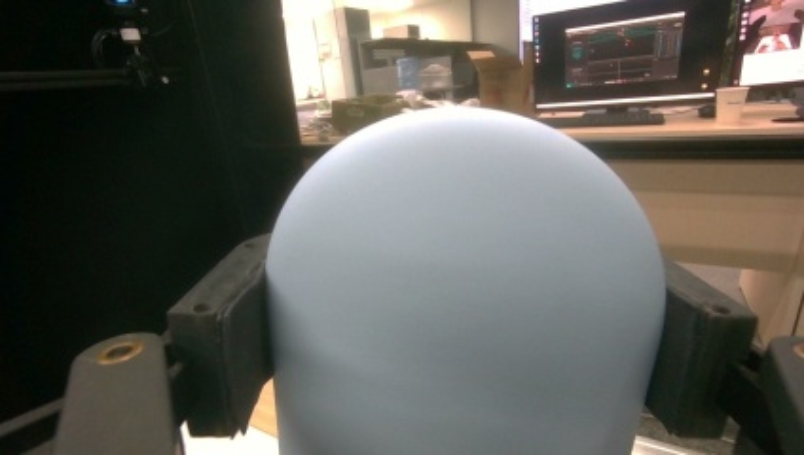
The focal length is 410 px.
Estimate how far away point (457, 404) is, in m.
0.07
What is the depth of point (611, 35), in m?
1.48
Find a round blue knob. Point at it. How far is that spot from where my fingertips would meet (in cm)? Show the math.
Where the fingertips would meet: pixel (433, 251), depth ≈ 11.2 cm
Round blue knob: pixel (465, 285), depth ≈ 6.7 cm
Ahead = object depth − fingertip depth = 6.7 − 11.2 = -4.5 cm
Right of the fingertips ≈ 0.2 cm
Down from the fingertips ≈ 0.3 cm
Distance = √(ahead² + right² + down²) = √((-4.5)² + 0.2² + 0.3²) = 4.5 cm
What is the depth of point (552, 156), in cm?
7.1
